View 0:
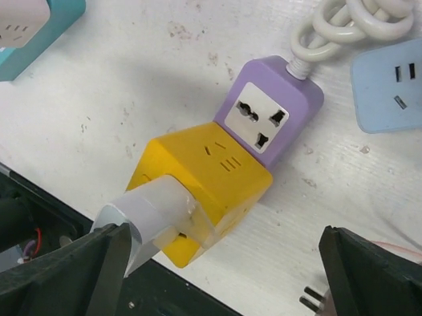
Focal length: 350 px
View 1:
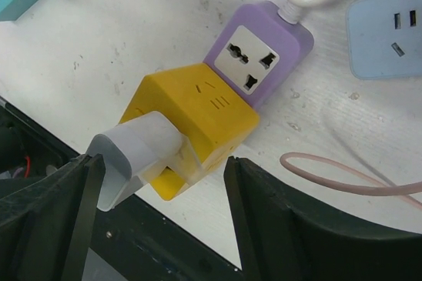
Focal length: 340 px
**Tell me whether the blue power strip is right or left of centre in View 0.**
Right.

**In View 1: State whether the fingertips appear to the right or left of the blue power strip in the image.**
Left.

